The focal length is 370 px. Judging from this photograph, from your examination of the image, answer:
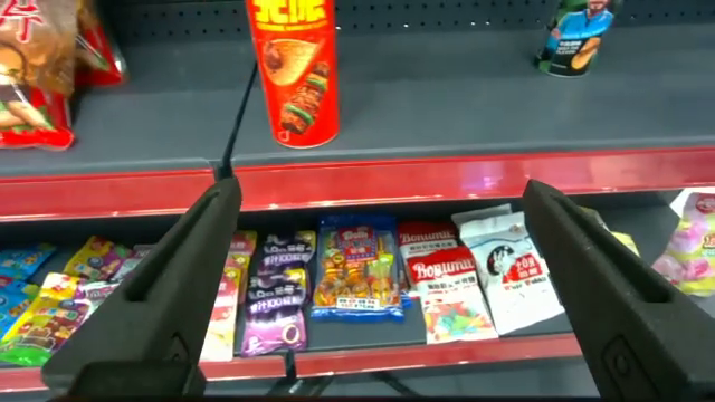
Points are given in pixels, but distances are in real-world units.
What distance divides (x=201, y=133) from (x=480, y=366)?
91.8 centimetres

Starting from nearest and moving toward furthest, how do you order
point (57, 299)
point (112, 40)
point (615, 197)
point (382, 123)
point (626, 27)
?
point (382, 123), point (112, 40), point (626, 27), point (57, 299), point (615, 197)

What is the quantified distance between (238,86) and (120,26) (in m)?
0.246

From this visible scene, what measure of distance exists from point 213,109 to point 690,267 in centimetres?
81.1

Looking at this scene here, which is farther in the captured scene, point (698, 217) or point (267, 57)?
point (698, 217)

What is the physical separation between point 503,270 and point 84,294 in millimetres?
773

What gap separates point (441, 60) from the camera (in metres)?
0.460

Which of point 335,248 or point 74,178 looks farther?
point 335,248

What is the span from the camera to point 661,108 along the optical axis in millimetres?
374

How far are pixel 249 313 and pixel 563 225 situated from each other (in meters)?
0.612

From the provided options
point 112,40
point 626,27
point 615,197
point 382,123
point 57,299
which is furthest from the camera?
point 615,197

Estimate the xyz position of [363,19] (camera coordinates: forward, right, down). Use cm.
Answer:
(51.4, 1.4, -26.4)

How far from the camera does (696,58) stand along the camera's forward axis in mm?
460

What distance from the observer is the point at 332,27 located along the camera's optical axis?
0.906 ft

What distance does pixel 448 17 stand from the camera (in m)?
0.516

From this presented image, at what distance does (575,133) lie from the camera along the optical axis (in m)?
0.343

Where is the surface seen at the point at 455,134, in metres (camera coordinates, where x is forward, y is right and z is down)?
(0.342, 0.095, -0.068)

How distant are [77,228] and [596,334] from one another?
36.73 inches

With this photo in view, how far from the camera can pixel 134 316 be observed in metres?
0.073

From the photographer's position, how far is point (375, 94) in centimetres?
39.9

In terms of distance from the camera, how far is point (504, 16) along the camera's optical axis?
51.8 cm

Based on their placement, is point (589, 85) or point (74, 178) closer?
point (74, 178)

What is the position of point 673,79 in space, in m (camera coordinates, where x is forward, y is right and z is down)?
(0.420, 0.370, -0.148)
